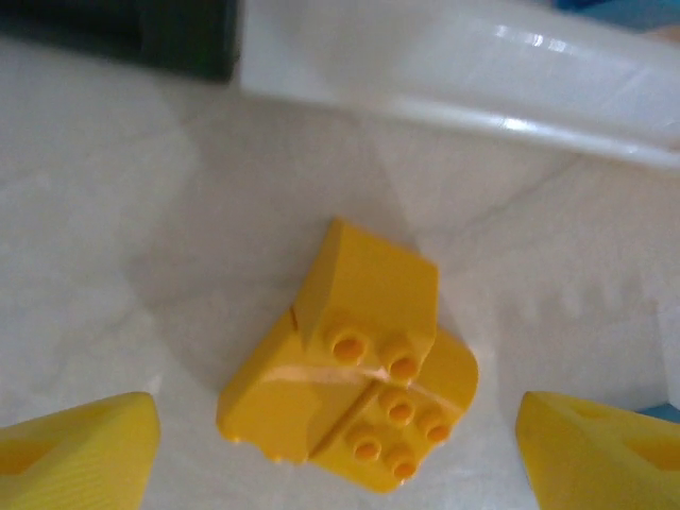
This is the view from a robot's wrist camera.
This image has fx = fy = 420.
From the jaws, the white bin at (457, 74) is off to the right as seen in the photo.
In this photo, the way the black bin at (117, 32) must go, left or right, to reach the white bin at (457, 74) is right.
